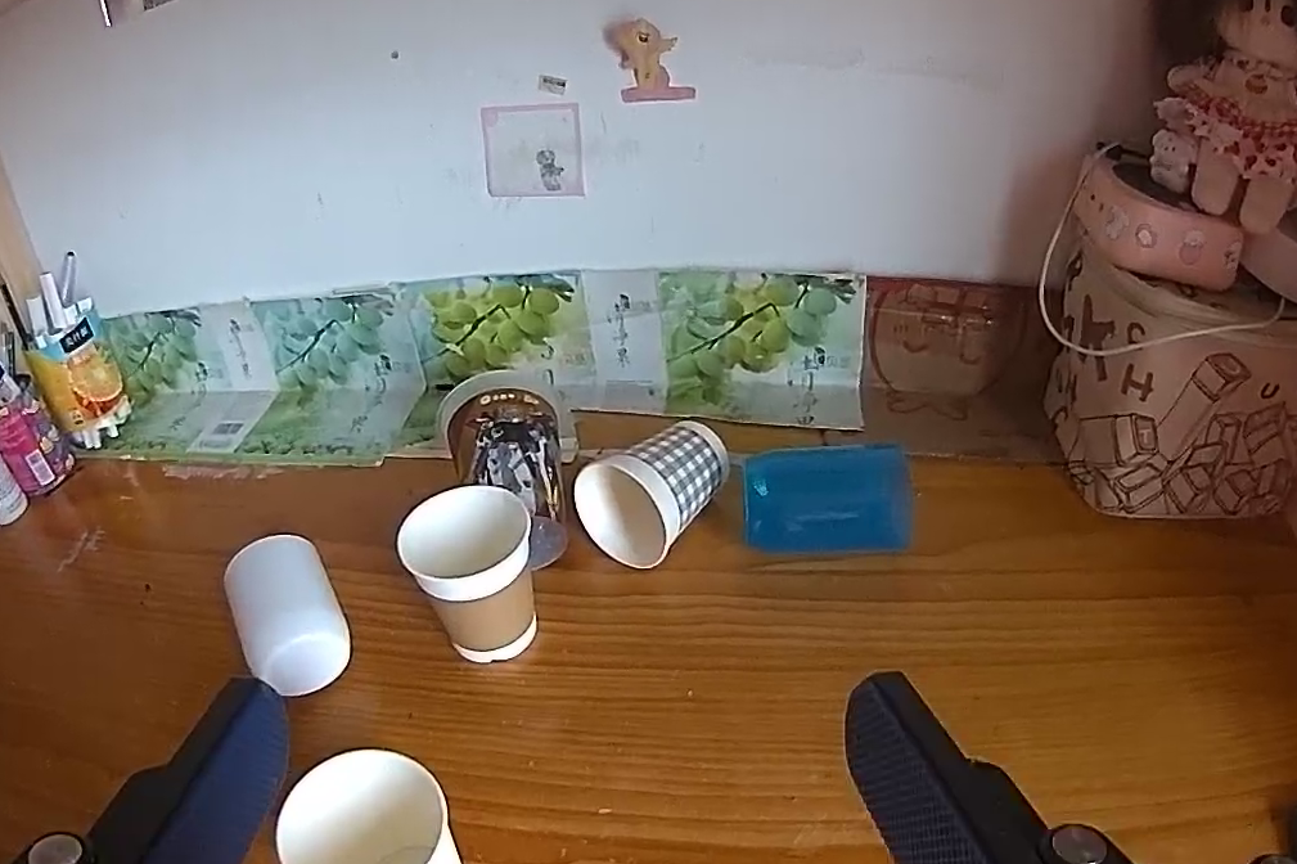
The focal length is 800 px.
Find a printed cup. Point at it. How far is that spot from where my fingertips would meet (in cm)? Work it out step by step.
Where the fingertips would meet: pixel (577, 685), depth ≈ 12.9 cm
Printed cup: pixel (639, 495), depth ≈ 46.3 cm
Ahead = object depth − fingertip depth = 46.3 − 12.9 = 33.4 cm
Right of the fingertips ≈ 3.9 cm
Down from the fingertips ≈ -1.9 cm
Total distance = √(ahead² + right² + down²) = √(33.4² + 3.9² + (-1.9)²) = 33.7 cm
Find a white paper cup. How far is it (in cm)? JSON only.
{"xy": [283, 606], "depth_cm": 42.9}
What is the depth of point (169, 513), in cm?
60.2
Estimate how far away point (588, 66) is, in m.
0.491
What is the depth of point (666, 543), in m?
0.459
